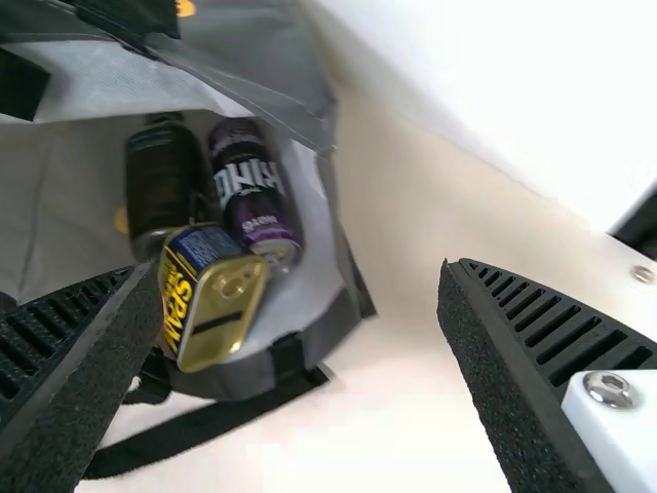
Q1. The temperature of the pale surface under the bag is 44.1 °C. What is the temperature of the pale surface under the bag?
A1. The temperature of the pale surface is 44.1 °C.

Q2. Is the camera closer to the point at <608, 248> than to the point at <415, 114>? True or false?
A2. True.

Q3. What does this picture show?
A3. A gripper's two black jaws are open near a grey and white bag holding a SPAM tin, a purple can and a dark bottle, on a pale surface.

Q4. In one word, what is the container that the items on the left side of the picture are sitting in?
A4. Bag

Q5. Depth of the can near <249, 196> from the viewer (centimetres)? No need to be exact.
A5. 32 centimetres.

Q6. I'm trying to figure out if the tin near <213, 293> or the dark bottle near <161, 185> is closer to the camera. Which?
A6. The tin.

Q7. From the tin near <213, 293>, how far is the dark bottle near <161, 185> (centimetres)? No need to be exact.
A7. 13 centimetres.

